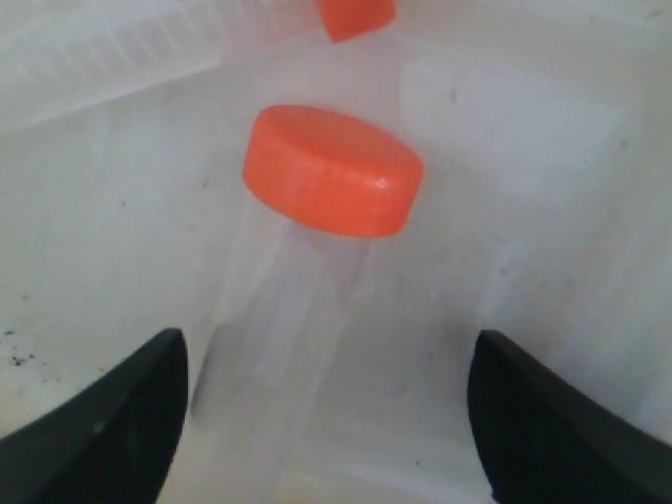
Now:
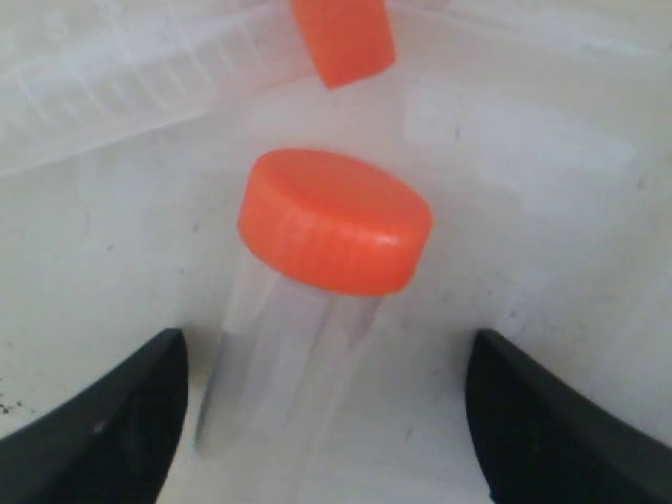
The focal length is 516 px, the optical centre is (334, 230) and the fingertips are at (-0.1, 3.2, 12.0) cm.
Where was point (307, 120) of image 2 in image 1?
[312, 79]
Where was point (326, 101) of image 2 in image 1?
[330, 61]
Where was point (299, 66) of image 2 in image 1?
[307, 24]
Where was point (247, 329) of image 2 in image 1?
[247, 276]
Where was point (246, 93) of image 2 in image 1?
[257, 50]
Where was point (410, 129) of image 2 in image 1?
[405, 91]
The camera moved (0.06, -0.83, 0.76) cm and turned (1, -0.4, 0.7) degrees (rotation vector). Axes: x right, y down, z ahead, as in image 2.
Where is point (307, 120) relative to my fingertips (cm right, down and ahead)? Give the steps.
In image 1: (312, 79)
Lens distortion: small
With the camera's turn undone = (312, 79) rotated by (-1, 0.4, -0.7) degrees = (314, 89)
Shift in y = 89 − 120 = -31 px
Pixels from centre = 89 − 230 = -141 px
Depth = (focal length × move down − pixels from centre × move ahead) ÷ shift = (516 × (-0.83) − (-141) × 0.76) ÷ (-31) = (-428.28 − (-107.16)) ÷ (-31) = -321.12 ÷ (-31) = 10.4 cm
Right of the camera = (x − centre x) × depth ÷ focal length = (307 − 334) × 10.4 ÷ 516 = -0.5 cm
Down from the camera = (y − centre y) × depth ÷ focal length = (120 − 230) × 10.4 ÷ 516 = -2.2 cm
Offset = (right, down, depth) − fingertips = (-0.5, -2.2, 10.4) − (-0.1, 3.2, 12.0) = (-0.4, -5.4, -1.6) cm
Between the fingers? no
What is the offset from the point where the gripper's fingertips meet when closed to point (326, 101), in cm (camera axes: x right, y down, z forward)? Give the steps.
In image 1: (330, 61)
Lens distortion: small
With the camera's turn undone = (330, 61) rotated by (-1, 0.4, -0.7) degrees = (332, 71)
Shift in y = 71 − 101 = -30 px
Pixels from centre = 71 − 230 = -159 px
Depth = (focal length × move down − pixels from centre × move ahead) ÷ shift = (516 × (-0.83) − (-159) × 0.76) ÷ (-30) = (-428.28 − (-120.84)) ÷ (-30) = -307.44 ÷ (-30) = 10.2 cm
Right of the camera = (x − centre x) × depth ÷ focal length = (326 − 334) × 10.2 ÷ 516 = -0.2 cm
Down from the camera = (y − centre y) × depth ÷ focal length = (101 − 230) × 10.2 ÷ 516 = -2.5 cm
Offset = (right, down, depth) − fingertips = (-0.2, -2.5, 10.2) − (-0.1, 3.2, 12.0) = (-0.1, -5.7, -1.8) cm
Between the fingers? no
